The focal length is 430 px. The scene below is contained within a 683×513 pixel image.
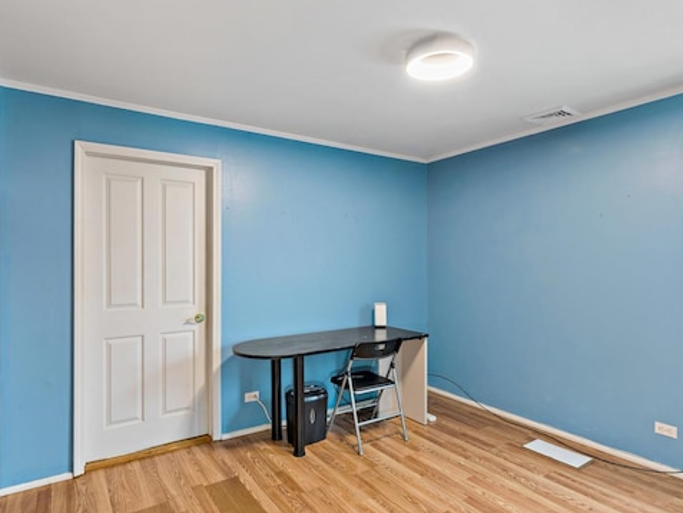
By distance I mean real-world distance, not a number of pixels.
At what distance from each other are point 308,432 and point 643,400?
7.27 ft

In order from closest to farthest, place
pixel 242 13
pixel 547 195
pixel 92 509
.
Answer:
pixel 242 13, pixel 92 509, pixel 547 195

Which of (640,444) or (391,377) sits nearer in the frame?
(640,444)

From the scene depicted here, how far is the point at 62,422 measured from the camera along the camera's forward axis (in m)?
2.55

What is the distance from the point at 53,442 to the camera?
2.52 metres

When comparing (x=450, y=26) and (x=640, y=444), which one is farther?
(x=640, y=444)

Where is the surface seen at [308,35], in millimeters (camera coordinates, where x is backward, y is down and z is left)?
(-1993, -1012, 152)

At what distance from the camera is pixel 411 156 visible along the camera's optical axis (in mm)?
4293

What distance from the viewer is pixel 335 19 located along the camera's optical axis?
1.87 meters

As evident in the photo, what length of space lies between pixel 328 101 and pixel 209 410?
2334 millimetres

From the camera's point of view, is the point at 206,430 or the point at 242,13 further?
the point at 206,430

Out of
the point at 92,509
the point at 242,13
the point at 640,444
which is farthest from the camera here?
the point at 640,444

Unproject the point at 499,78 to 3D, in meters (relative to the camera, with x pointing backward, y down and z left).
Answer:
(-2.47, -1.00, -0.89)

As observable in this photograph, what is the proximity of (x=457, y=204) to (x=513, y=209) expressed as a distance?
605mm

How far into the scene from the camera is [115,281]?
9.25 feet

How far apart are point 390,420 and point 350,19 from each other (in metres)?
2.95

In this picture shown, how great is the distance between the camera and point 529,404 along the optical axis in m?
3.48

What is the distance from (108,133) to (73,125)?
189 millimetres

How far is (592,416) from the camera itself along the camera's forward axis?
3.08 m

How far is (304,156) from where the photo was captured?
359cm

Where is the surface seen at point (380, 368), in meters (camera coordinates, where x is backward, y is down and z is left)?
(-3.74, 0.98, -0.33)

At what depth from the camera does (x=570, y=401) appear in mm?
3206

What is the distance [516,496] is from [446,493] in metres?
0.39
